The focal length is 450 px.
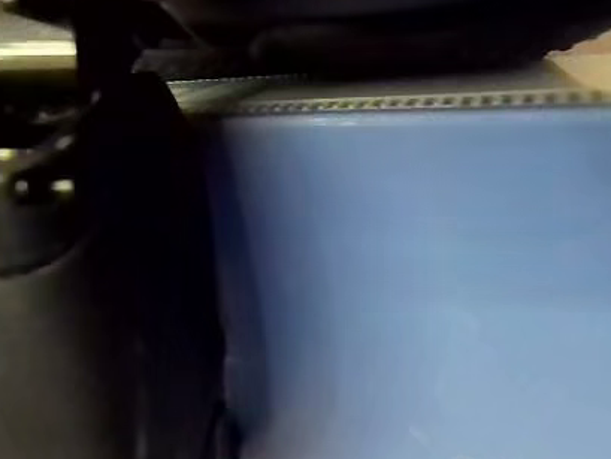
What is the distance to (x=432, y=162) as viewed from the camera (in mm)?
63

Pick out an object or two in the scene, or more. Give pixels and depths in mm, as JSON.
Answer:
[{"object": "blue folder", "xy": [460, 283], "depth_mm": 70}]

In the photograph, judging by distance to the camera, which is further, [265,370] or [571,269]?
[265,370]

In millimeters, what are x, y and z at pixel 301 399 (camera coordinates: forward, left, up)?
(91, 1, -33)

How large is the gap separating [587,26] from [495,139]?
1.7cm

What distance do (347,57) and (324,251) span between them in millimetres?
30

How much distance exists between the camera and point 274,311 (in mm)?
81

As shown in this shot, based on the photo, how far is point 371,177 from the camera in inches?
2.57

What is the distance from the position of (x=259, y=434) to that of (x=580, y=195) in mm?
74

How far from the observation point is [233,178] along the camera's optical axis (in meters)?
0.07

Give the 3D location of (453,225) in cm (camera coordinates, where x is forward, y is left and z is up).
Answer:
(6.6, -2.1, 0.1)

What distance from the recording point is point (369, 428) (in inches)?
3.57

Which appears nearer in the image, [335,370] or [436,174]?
[436,174]

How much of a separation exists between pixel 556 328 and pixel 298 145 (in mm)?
46

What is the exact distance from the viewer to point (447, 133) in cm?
6.1

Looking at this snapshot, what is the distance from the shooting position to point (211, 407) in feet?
0.27

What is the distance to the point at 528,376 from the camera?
76 mm
